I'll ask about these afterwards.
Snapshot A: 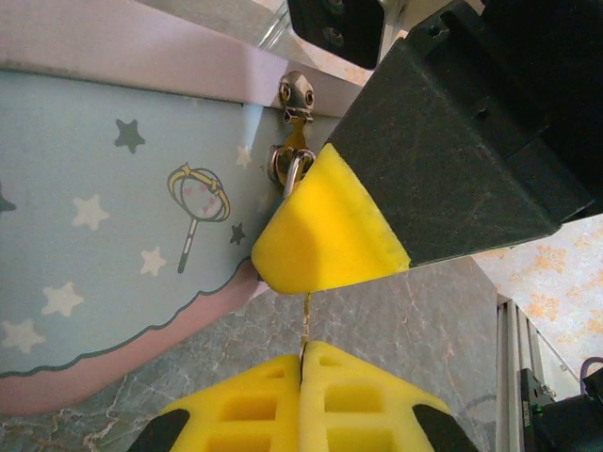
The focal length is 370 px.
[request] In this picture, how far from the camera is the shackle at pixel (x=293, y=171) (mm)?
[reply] 109 millimetres
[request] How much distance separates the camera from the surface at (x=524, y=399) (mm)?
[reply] 454 millimetres
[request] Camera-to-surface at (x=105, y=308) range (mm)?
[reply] 76 millimetres
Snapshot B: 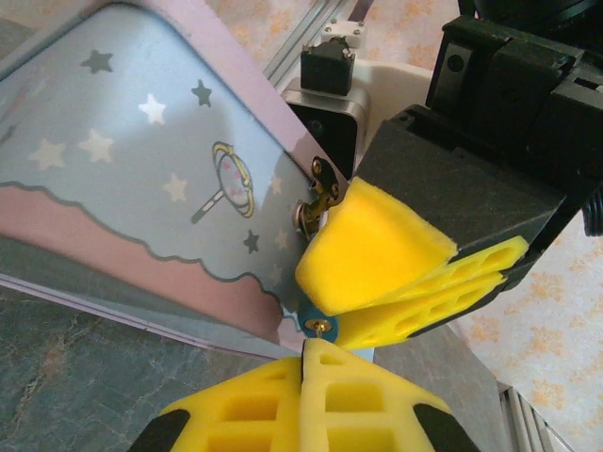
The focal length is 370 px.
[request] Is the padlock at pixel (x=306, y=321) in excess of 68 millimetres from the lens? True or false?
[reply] true
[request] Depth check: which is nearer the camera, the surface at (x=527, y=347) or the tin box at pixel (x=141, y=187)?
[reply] the tin box at pixel (x=141, y=187)
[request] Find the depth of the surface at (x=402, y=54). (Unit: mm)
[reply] 659 millimetres
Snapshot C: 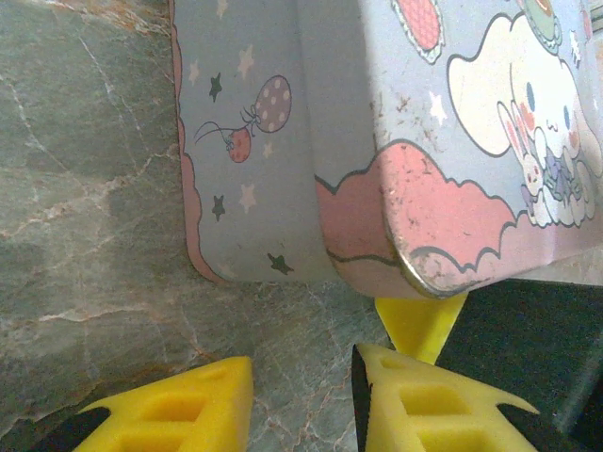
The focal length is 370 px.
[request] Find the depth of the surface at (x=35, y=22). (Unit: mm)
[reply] 92 millimetres
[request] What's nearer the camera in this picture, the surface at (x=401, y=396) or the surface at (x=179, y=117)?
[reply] the surface at (x=401, y=396)
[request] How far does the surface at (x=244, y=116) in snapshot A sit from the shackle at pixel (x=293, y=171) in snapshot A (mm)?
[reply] 21 millimetres
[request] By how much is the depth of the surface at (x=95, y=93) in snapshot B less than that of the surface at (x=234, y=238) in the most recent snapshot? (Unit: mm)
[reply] 22 millimetres
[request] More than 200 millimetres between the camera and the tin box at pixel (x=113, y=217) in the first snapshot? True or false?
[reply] false
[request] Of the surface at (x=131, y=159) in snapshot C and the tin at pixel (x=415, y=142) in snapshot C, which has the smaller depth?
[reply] the tin at pixel (x=415, y=142) in snapshot C
